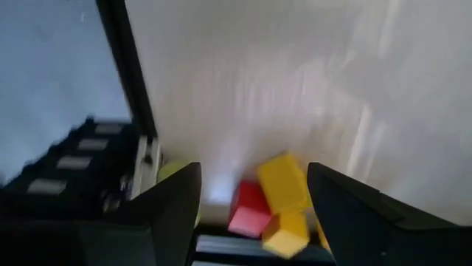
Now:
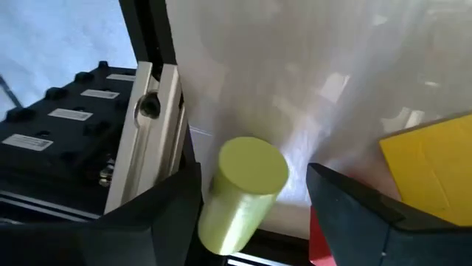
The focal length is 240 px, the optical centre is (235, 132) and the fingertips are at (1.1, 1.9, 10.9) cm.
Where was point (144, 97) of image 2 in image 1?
[145, 156]
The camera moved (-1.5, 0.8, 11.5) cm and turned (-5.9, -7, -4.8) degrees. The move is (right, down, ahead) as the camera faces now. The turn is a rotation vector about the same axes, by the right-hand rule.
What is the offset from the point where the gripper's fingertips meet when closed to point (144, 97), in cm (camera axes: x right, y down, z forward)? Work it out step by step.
Match in image 1: (145, 156)
Lens distortion: small
With the camera's turn undone = (145, 156) rotated by (5.9, 7, 4.8) degrees = (177, 125)
Shift in x = 177 - 144 = 33 px
Pixels from centre = 177 - 235 = -58 px
Depth = (focal length * move right - pixels from centre * move ahead) / shift = (240 * (-1.5) - (-58) * 11.5) / 33 = (-360 - (-667)) / 33 = 307 / 33 = 9.3 cm
Right of the camera = (x - centre x) * depth / focal length = (144 - 235) * 9.3 / 240 = -3.5 cm
Down from the camera = (y - centre y) * depth / focal length = (97 - 132) * 9.3 / 240 = -1.4 cm
Offset = (right, down, depth) - fingertips = (-3.5, -1.4, 9.3) - (1.1, 1.9, 10.9) = (-4.6, -3.3, -1.6) cm
Would closing now pinch that exact spot? no
